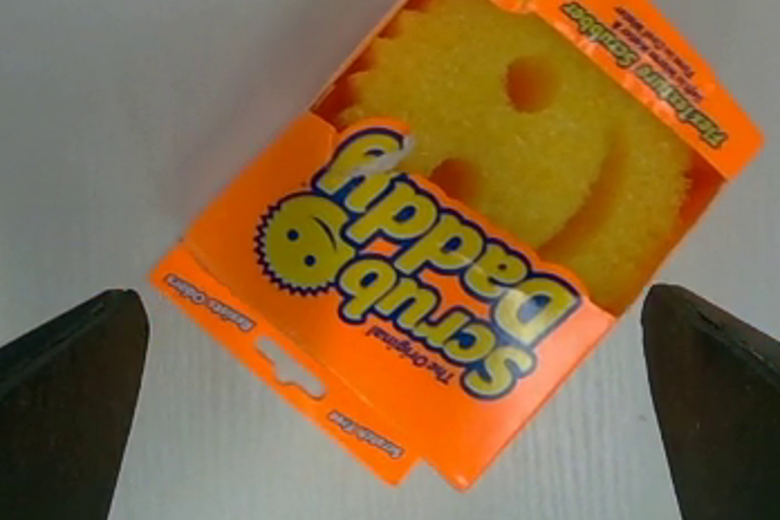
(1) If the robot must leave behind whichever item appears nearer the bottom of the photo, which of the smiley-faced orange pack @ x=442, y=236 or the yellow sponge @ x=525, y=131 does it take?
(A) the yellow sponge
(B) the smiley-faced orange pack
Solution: A
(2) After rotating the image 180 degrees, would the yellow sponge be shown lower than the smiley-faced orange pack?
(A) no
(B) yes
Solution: B
